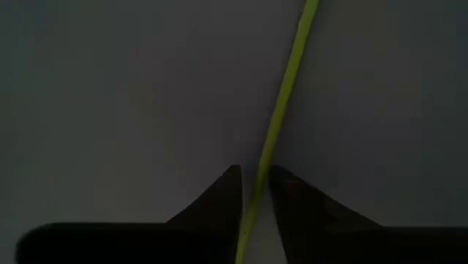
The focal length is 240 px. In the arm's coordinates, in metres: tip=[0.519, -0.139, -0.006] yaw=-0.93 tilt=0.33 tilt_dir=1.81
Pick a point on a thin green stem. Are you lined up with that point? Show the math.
Thin green stem: pixel (281, 116)
Spot straight below the gripper: (258, 173)
Error right in the image ≈ 0.010 m
Error up in the image ≈ 0.028 m
Image right, in the arm's axes = (cos(yaw), sin(yaw)) = (cos(-0.93), sin(-0.93)) = (0.598, -0.802)
Image up, in the arm's axes = (-sin(yaw), cos(yaw)) = (0.802, 0.598)
Move = error right × image right + error up × image up = 0.010 × (0.598, -0.802) + 0.028 × (0.802, 0.598) = (0.028, 0.009) m
New position = tip + move = (0.519, -0.139) + (0.028, 0.009) = (0.547, -0.130) m
Distance to move = √(0.028² + 0.009²) = 0.029 m
Lined up (within 0.02 m)? 0.029 ≥ 0.02, so no
